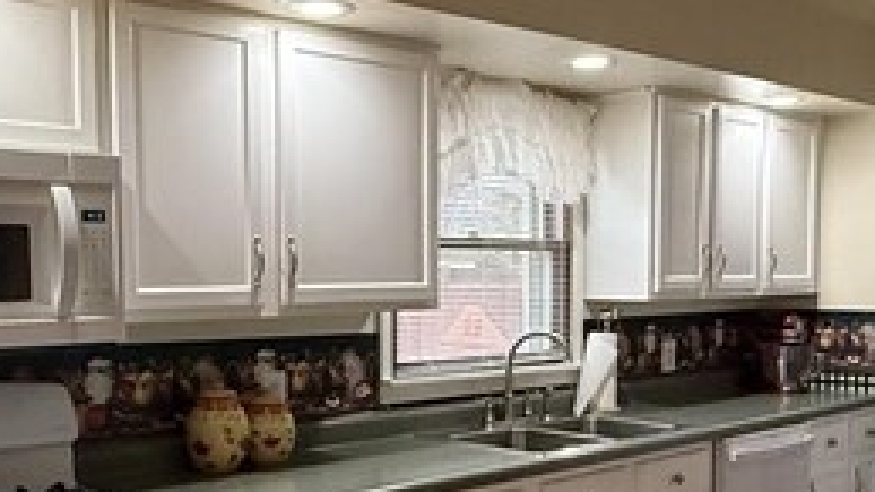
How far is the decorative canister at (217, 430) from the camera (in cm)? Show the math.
Edges: (216, 386), (216, 476)
Actual span ≈ 23.7 cm
Apparent span = 476 - 386 = 90 px
Focal length ≈ 1090 px
Depth = focal length * actual span / apparent span = 1090 * 23.7 / 90 = 287.0 cm
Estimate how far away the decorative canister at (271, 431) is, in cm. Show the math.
Edges: (271, 395), (271, 467)
Actual span ≈ 19.9 cm
Apparent span = 467 - 395 = 72 px
Depth = focal length * actual span / apparent span = 1090 * 19.9 / 72 = 301.3 cm
